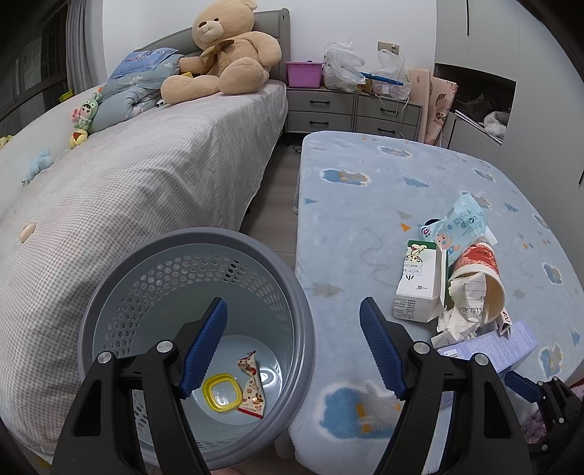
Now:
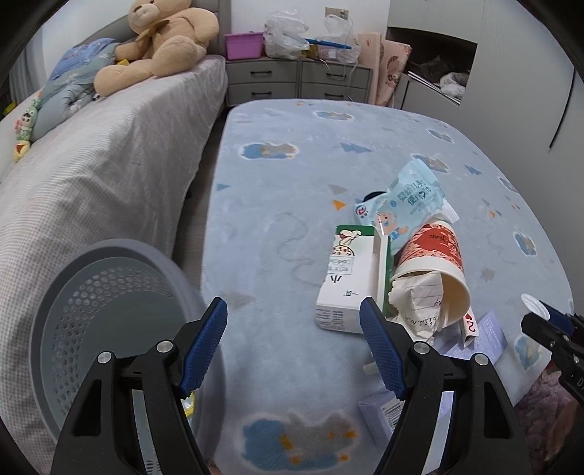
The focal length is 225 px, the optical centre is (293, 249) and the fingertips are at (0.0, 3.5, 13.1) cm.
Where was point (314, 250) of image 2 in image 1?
[389, 259]
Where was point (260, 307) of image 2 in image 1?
[348, 297]
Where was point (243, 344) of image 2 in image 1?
[333, 324]
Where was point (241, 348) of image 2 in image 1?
[331, 328]
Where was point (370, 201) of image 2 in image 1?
[432, 225]
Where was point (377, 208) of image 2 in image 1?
[437, 230]
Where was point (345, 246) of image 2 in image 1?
[415, 255]
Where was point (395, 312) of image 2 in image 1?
[452, 304]
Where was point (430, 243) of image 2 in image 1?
[476, 256]
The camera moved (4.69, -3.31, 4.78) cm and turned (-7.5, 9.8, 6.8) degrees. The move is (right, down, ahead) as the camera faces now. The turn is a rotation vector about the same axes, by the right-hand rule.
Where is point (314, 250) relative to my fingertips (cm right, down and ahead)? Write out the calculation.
Same point in image 1: (389, 259)
Lens distortion: too large to triangulate
Estimated depth ≈ 21.3 cm
Right of the camera = (x − centre x) × depth / focal length = (314 − 293) × 21.3 / 225 = 2.0 cm
Down from the camera = (y − centre y) × depth / focal length = (250 − 249) × 21.3 / 225 = 0.1 cm
Offset = (right, down, depth) − fingertips = (2.0, 0.1, 21.3) − (0.0, 3.5, 13.1) = (2.0, -3.4, 8.2) cm
Between the fingers? no
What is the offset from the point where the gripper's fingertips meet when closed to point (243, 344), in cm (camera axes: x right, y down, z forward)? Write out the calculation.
Same point in image 1: (333, 324)
Lens distortion: too large to triangulate
Estimated depth ≈ 15.8 cm
Right of the camera ≈ -3.8 cm
Down from the camera ≈ 7.2 cm
Offset = (right, down, depth) − fingertips = (-3.8, 7.2, 15.8) − (0.0, 3.5, 13.1) = (-3.8, 3.7, 2.7) cm
Between the fingers? no
